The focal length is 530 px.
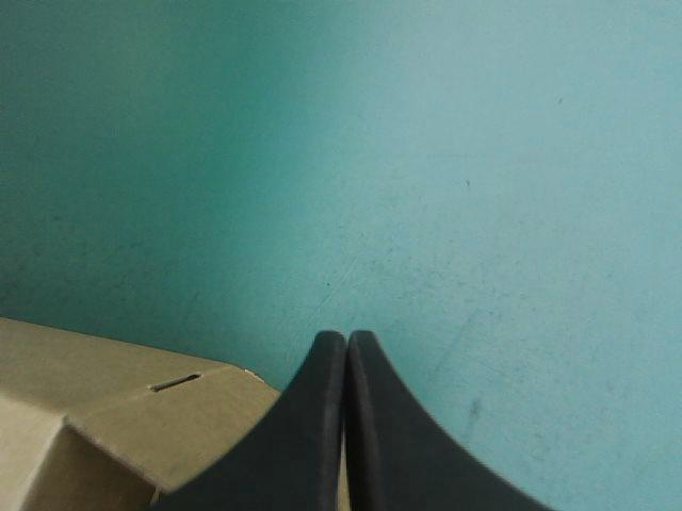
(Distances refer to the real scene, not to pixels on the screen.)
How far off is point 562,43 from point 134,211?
1.064 feet

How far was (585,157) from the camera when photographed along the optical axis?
35.5 cm

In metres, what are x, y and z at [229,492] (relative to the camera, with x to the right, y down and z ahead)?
(-0.013, 0.030, 0.061)

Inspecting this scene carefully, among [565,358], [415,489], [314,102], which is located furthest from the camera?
[314,102]

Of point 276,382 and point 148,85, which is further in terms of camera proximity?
point 148,85

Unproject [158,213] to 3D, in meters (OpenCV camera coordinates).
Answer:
(-0.127, -0.012, 0.371)

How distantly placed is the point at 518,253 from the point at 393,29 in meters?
0.185

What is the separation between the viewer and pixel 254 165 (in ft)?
1.224

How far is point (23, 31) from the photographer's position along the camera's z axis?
1.348ft

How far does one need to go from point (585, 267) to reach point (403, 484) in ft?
1.027

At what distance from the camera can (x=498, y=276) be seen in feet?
1.123

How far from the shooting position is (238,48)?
1.291 feet

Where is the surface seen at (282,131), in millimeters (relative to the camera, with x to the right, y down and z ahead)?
(-41, -71, 377)

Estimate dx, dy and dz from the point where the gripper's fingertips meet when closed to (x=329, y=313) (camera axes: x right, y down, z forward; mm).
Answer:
(-8, 22, 224)

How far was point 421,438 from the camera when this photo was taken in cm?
7.7

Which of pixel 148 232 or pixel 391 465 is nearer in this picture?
pixel 391 465

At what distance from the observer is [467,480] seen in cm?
6.6

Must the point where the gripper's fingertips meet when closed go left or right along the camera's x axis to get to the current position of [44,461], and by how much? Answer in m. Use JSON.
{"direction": "left", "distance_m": 0.094}

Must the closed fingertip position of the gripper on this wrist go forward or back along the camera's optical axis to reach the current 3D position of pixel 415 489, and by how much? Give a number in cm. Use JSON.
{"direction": "back", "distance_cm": 5.9}

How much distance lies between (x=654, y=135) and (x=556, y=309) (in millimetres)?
137

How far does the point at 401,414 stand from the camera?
8.4cm

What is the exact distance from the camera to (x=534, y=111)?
365mm

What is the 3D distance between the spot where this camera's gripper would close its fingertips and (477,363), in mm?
232

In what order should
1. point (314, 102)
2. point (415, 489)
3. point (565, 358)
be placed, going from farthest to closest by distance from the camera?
1. point (314, 102)
2. point (565, 358)
3. point (415, 489)

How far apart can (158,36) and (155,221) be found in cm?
14.4
